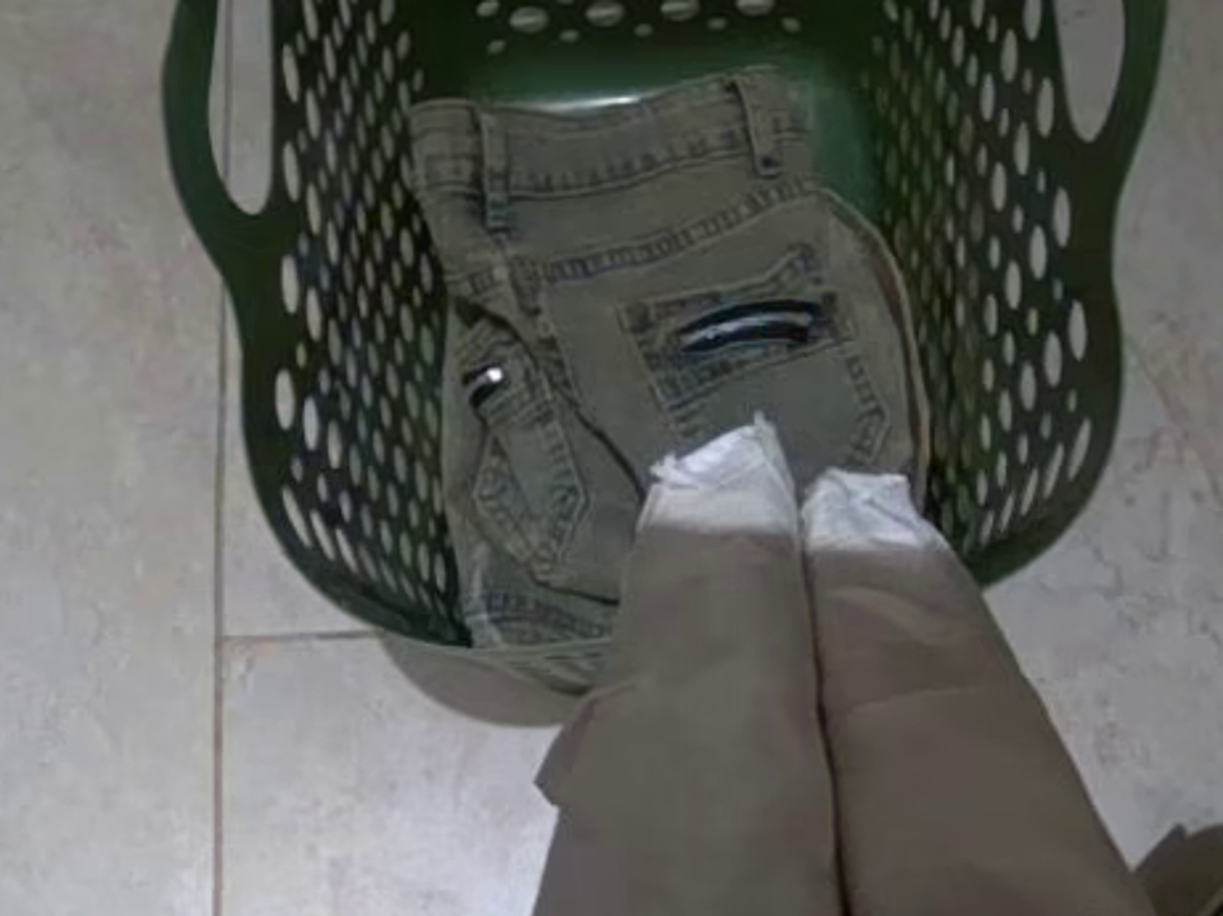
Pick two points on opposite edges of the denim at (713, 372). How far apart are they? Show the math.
Physical size ≈ 20.7 cm
Endpoints: (445, 400), (909, 352)
Size in pixels = √((909 - 445)² + (400 - 352)²) = 466 px
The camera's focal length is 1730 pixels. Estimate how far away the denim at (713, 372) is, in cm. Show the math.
Distance = focal length · physical size / size in pixels = 1730 · 20.7 / 466 = 76.8 cm
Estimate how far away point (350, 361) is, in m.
0.628
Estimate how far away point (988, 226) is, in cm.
64.3
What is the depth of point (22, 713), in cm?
80.5
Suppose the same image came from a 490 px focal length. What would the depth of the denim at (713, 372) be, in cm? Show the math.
Distance = focal length · physical size / size in pixels = 490 · 20.7 / 466 = 21.8 cm
